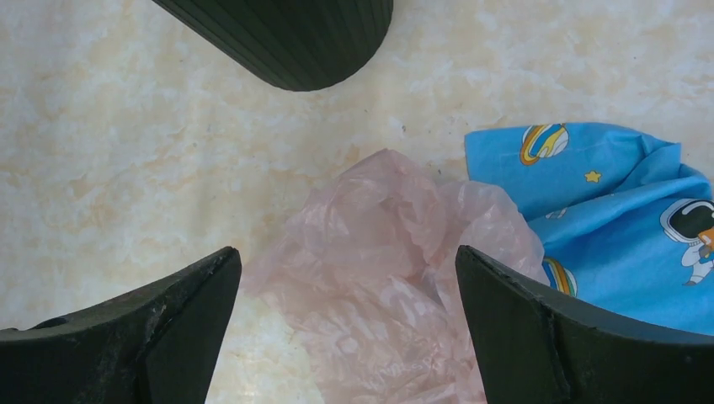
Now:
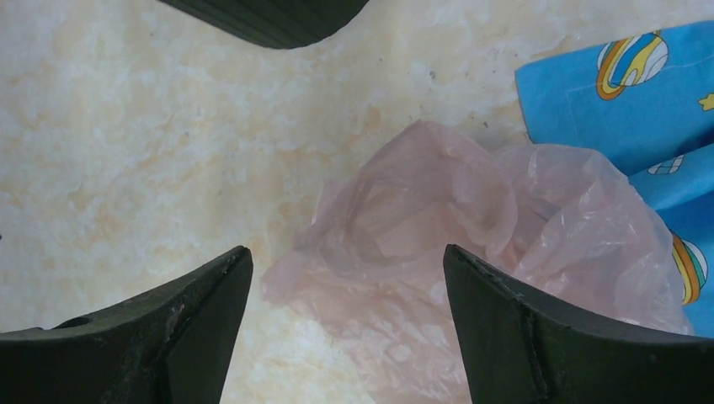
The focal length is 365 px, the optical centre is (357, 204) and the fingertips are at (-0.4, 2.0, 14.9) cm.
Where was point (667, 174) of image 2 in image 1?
[555, 219]
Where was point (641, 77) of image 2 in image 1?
[550, 153]
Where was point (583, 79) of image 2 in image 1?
[512, 148]
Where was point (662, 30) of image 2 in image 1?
[566, 123]
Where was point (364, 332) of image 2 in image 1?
[321, 323]
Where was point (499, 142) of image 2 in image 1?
[445, 182]
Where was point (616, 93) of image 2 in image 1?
[533, 161]
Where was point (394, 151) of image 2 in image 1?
[365, 164]
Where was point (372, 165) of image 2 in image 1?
[348, 172]
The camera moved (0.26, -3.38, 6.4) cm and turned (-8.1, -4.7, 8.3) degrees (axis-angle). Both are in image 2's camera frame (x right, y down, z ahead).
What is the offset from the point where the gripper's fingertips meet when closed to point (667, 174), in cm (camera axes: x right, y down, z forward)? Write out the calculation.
Match in image 1: (555, 219)
Lens distortion: small
Corrected for the turn = (555, 219) rotated by (8.1, 4.7, -8.3) degrees = (594, 134)
Parallax in x = 594 - 667 = -73 px
Pixels from centre = 594 - 357 = 237 px
Depth = (focal length * move right - pixels from centre * move ahead) / parallax = (365 * 0.26 - 237 * 6.4) / (-73) = (94.9 - 1516.8) / (-73) = -1421.9 / (-73) = 19.5 cm
Right of the camera ~ 16.8 cm
Down from the camera ~ -1.6 cm
From the fingertips = (right, down, depth) - fingertips = (16.8, -1.6, 19.5) - (-0.4, 2.0, 14.9) = (17.2, -3.6, 4.6) cm
Would closing now pinch that exact spot? no
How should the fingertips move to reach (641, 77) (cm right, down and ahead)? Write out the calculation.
Match in image 1: (550, 153)
Lens distortion: small
Corrected for the turn = (550, 153) rotated by (8.1, 4.7, -8.3) degrees = (584, 63)
Parallax in x = 584 - 641 = -57 px
Pixels from centre = 584 - 357 = 227 px
Depth = (focal length * move right - pixels from centre * move ahead) / parallax = (365 * 0.26 - 227 * 6.4) / (-57) = (94.9 - 1452.8) / (-57) = -1357.9 / (-57) = 23.8 cm
Right of the camera ~ 18.8 cm
Down from the camera ~ -8.4 cm
From the fingertips = (right, down, depth) - fingertips = (18.8, -8.4, 23.8) - (-0.4, 2.0, 14.9) = (19.2, -10.4, 8.9) cm
Would closing now pinch that exact spot? no
